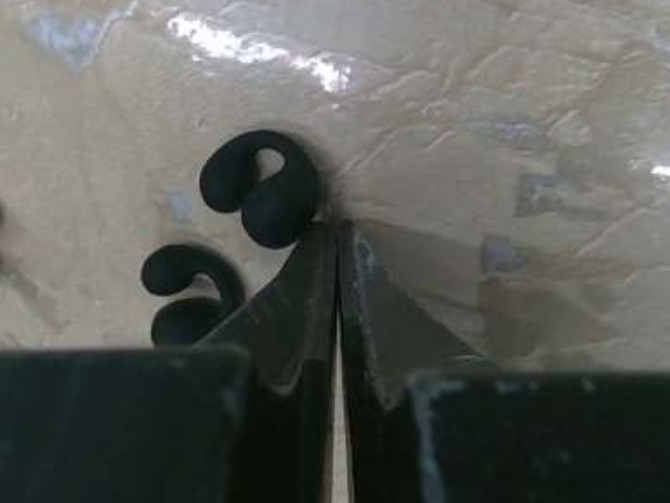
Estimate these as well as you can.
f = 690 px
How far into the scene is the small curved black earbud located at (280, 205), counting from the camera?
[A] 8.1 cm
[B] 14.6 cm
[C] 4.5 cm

[B] 14.6 cm

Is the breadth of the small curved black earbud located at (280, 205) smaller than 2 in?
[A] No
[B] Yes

[B] Yes

